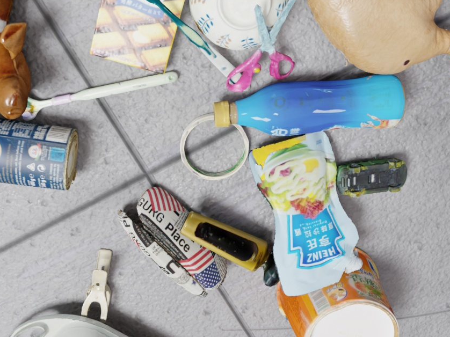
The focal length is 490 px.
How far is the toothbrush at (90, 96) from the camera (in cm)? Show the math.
Opposite edges: (24, 111), (175, 71)
Physical size parallel to the image plane ≈ 18.5 cm
Apparent size = √((175 − 24)² + (111 − 71)²) = 156 px
Distance = focal length × physical size / apparent size = 490 × 18.5 / 156 = 58.1 cm
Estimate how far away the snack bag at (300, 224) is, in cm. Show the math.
Opposite edges: (287, 140), (325, 287)
Physical size parallel to the image plane ≈ 18.9 cm
Apparent size = √((325 − 287)² + (287 − 140)²) = 152 px
Distance = focal length × physical size / apparent size = 490 × 18.9 / 152 = 60.9 cm
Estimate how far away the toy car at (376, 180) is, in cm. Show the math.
Opposite edges: (336, 181), (407, 172)
Physical size parallel to the image plane ≈ 9.2 cm
Apparent size = √((407 − 336)² + (181 − 172)²) = 72 px
Distance = focal length × physical size / apparent size = 490 × 9.2 / 72 = 62.6 cm
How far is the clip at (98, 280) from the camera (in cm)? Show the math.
Opposite edges: (100, 248), (86, 316)
Physical size parallel to the image plane ≈ 9.3 cm
Apparent size = √((100 − 86)² + (316 − 248)²) = 69 px
Distance = focal length × physical size / apparent size = 490 × 9.3 / 69 = 66.0 cm
